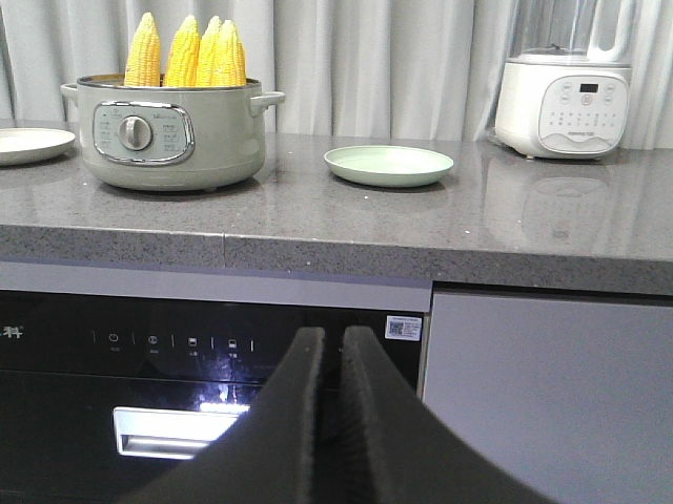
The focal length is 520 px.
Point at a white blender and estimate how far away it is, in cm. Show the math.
Location: (564, 93)
Edges: (504, 71), (627, 83)
Apparent size = √((627 − 504)² + (83 − 71)²) = 124 px
Real size ≈ 20.6 cm
Distance from the camera = focal length × real size / apparent size = 520 × 20.6 / 124 = 86.4 cm
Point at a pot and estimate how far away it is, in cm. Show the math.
Location: (150, 139)
Edges: (80, 130), (263, 136)
Apparent size = √((263 − 80)² + (136 − 130)²) = 183 px
Real size ≈ 22.3 cm
Distance from the camera = focal length × real size / apparent size = 520 × 22.3 / 183 = 63.4 cm
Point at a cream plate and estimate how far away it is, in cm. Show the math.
Location: (370, 158)
Edges: (329, 165), (451, 165)
Apparent size = 451 − 329 = 122 px
Real size ≈ 18.1 cm
Distance from the camera = focal length × real size / apparent size = 520 × 18.1 / 122 = 77.1 cm
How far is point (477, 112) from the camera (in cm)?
110.1
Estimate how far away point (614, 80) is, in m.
0.857
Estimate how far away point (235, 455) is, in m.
0.069
